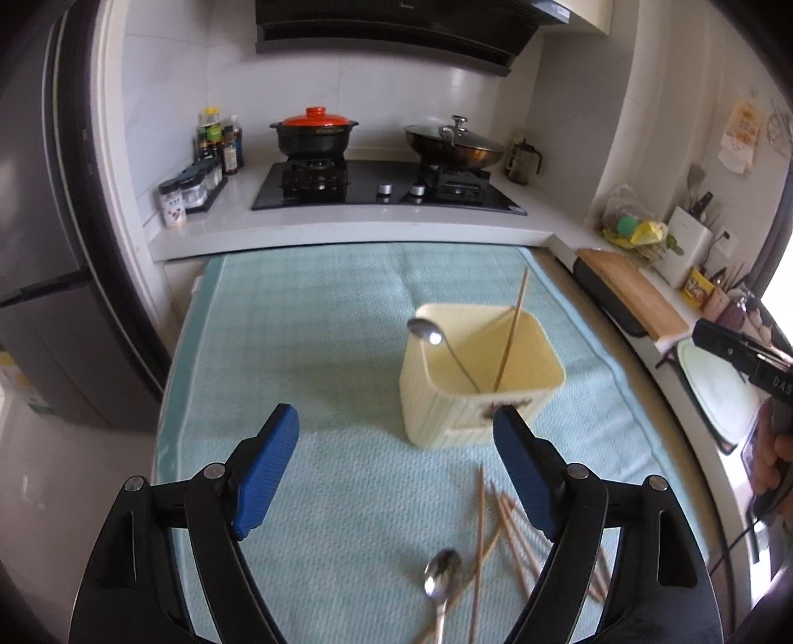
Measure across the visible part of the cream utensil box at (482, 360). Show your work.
Real size ≈ 16.8 cm
Opposite edges: (482, 305), (482, 443)
Size in pixels = 443 - 305 = 138 px
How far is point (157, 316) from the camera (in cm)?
58.2
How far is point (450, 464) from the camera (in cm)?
34.3
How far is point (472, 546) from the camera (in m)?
0.27
